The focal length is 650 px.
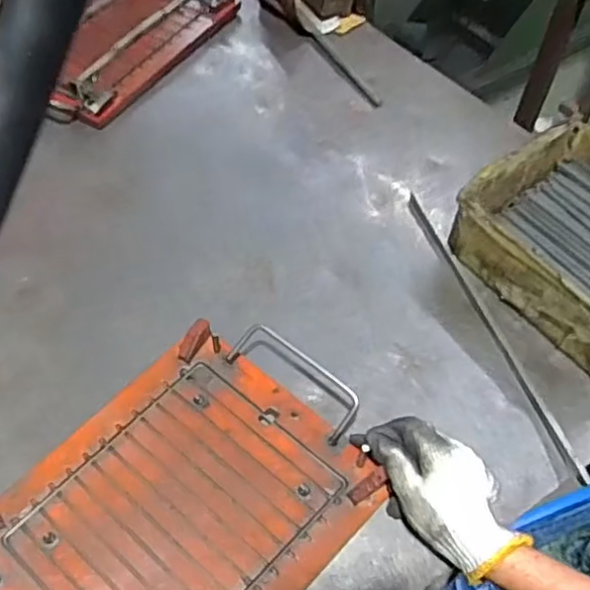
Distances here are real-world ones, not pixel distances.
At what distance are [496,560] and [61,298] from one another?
48.2cm

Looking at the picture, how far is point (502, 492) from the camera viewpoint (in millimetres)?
572

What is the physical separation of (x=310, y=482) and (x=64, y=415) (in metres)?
0.246

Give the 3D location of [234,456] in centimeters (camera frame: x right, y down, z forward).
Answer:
(-5.6, 14.7, 56.5)

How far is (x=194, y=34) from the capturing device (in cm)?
95.1

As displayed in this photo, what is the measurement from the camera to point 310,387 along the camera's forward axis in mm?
628

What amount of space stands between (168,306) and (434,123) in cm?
41.6

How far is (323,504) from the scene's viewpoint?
542 millimetres

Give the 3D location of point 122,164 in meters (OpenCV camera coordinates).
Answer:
(-0.211, -0.148, 0.802)

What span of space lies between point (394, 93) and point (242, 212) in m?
0.275

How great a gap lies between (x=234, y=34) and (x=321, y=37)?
0.123 m

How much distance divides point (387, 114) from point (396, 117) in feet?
0.040

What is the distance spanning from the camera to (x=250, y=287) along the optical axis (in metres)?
0.697

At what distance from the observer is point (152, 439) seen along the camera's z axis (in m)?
0.567

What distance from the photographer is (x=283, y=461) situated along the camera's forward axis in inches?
22.30

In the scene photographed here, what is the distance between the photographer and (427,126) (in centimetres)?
87.5

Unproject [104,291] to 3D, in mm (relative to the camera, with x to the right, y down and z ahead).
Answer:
(-206, 1, 688)

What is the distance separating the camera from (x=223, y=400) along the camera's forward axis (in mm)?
598
